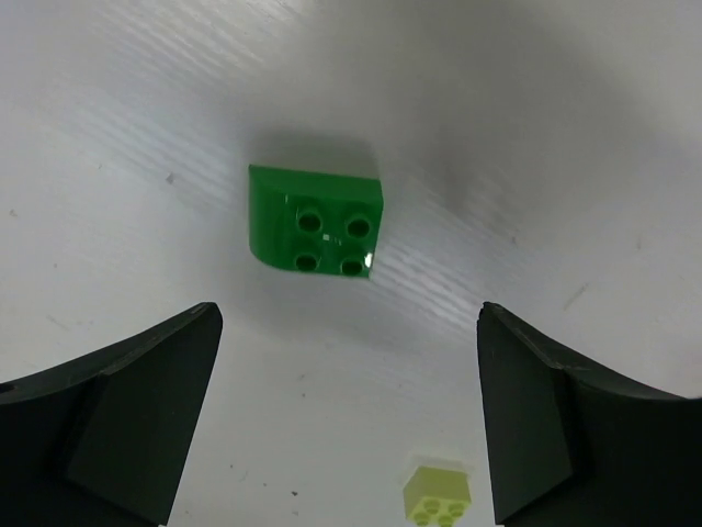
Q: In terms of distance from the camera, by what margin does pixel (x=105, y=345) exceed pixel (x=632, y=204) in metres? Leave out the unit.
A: 0.042
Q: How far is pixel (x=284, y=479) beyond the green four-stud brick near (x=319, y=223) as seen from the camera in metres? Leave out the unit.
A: 0.134
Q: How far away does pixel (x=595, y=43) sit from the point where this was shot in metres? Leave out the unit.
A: 0.131
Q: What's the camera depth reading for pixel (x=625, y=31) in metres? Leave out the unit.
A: 0.129
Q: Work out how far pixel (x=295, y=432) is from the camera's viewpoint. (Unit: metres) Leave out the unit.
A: 0.247
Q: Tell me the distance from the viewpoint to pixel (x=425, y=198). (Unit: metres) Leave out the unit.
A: 0.161
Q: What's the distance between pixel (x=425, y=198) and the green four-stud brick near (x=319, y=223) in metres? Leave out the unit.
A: 0.044
